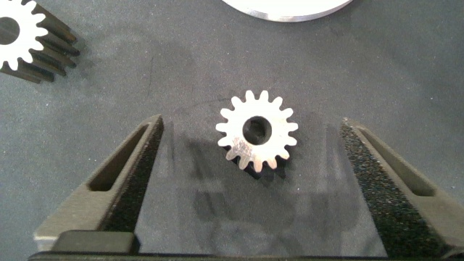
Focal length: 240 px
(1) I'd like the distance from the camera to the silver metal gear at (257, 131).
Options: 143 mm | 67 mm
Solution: 143 mm
